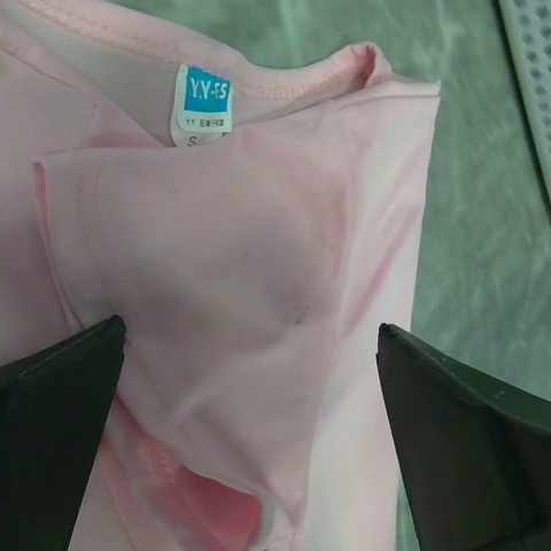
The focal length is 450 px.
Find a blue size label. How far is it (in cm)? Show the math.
Pixel: (209, 91)
Endpoints: (205, 111), (209, 73)
Apparent size = √((209 − 205)² + (111 − 73)²) = 38 px
Physical size ≈ 1.4 cm
Distance from the camera = focal length × physical size / apparent size = 450 × 1.4 / 38 = 16.6 cm
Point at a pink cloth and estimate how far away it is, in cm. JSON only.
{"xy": [251, 253], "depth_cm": 17.9}
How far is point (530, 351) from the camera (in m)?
0.344
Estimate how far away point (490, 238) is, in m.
0.297
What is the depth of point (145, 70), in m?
0.153
